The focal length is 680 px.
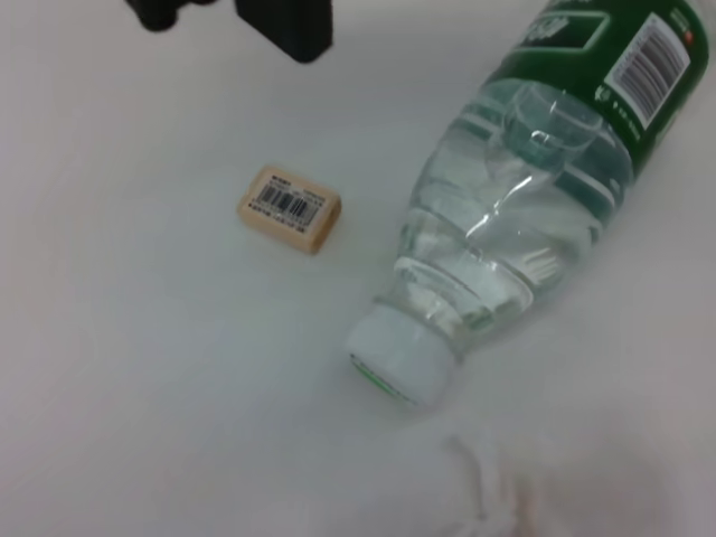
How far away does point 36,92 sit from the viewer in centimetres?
28.3

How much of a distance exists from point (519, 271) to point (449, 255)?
0.02 metres

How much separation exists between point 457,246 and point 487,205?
15 millimetres

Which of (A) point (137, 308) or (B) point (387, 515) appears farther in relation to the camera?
(A) point (137, 308)

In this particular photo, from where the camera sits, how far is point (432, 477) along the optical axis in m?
0.22

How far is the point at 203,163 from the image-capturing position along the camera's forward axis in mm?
266

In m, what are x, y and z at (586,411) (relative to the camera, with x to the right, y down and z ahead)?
(0.072, 0.046, 0.222)

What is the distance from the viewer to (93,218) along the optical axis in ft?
0.85

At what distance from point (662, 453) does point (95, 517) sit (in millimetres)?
180

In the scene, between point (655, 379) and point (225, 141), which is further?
point (225, 141)

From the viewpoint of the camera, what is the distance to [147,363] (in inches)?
9.25

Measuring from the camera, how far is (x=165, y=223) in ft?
0.84

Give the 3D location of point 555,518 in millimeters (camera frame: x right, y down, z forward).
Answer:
(58, 76, 210)

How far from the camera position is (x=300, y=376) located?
231mm

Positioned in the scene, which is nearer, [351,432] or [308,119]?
[351,432]

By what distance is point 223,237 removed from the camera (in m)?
0.25

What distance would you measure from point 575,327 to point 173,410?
13.9 cm

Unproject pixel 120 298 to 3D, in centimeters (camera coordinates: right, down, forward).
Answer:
(-8.8, 1.0, 24.5)

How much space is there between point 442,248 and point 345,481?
0.08 meters

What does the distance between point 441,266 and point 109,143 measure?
5.94 inches

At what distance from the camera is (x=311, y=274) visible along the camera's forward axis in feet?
0.81
